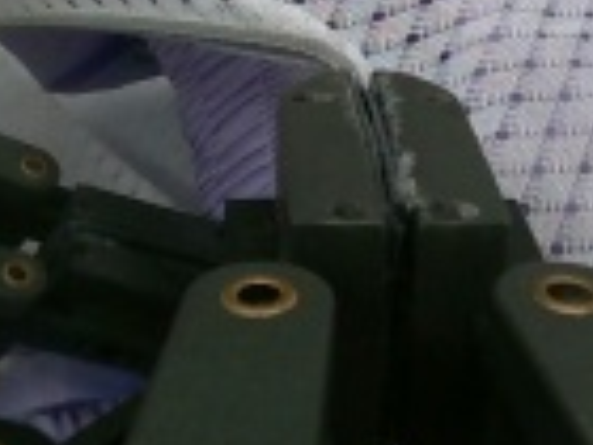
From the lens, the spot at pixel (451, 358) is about 8.3 centimetres away.
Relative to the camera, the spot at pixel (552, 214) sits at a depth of 14.1 centimetres.
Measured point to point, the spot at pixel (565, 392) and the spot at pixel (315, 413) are 1.7 centimetres apart.
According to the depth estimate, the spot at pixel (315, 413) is 6.1 centimetres from the camera.
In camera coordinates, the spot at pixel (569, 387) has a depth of 6.4 centimetres.
